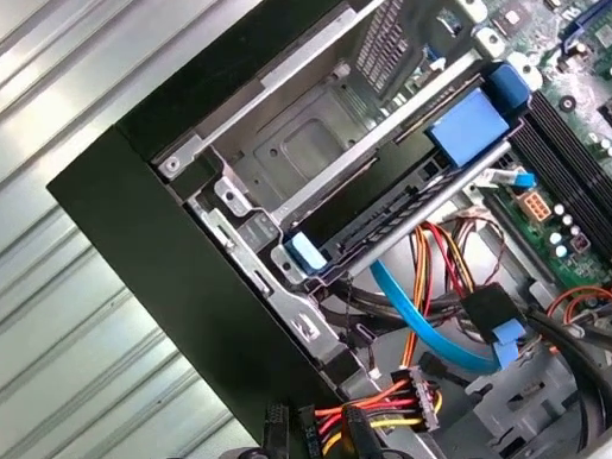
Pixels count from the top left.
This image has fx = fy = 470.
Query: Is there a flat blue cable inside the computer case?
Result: Yes, a flat blue cable curves through the inside of the case.
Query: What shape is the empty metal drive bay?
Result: The empty metal drive bay is roughly rectangular.
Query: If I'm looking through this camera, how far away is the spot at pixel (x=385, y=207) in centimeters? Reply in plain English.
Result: In camera coordinates, the spot at pixel (x=385, y=207) has a depth of 19.6 cm.
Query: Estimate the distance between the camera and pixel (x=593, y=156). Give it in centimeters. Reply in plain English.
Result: Pixel (x=593, y=156) appears at a camera distance of 33.7 cm.
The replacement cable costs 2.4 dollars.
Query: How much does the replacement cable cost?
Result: The replacement cable costs 2.4 dollars.
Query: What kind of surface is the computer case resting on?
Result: It is on a silvery, ridged surface that looks like metal.
